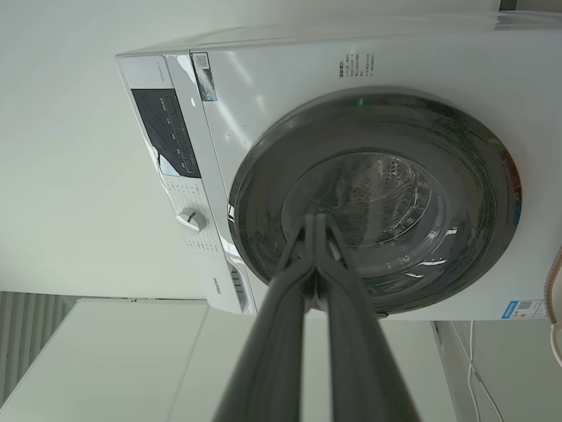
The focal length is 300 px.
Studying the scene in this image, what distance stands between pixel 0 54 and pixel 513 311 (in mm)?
1733

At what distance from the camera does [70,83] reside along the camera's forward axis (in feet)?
3.547

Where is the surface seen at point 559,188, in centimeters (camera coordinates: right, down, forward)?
(46.2, -3.8, 44.2)

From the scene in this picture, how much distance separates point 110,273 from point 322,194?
153.1cm

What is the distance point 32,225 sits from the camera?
4.954ft

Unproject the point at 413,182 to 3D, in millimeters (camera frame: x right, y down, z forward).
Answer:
(236, -51, 515)

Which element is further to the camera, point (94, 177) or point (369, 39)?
point (94, 177)

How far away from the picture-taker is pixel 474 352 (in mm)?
1113

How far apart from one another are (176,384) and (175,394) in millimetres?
42

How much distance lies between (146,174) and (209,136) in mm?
881

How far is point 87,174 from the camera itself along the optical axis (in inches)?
50.92

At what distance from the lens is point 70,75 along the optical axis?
1.064 m

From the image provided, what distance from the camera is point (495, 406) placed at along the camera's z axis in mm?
949

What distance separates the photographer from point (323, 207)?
56.2 cm

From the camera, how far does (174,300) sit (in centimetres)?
171.4

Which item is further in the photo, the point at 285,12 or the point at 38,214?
the point at 38,214

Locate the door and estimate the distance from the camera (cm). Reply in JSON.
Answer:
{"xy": [374, 203], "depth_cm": 56.4}

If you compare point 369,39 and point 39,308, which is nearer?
point 369,39
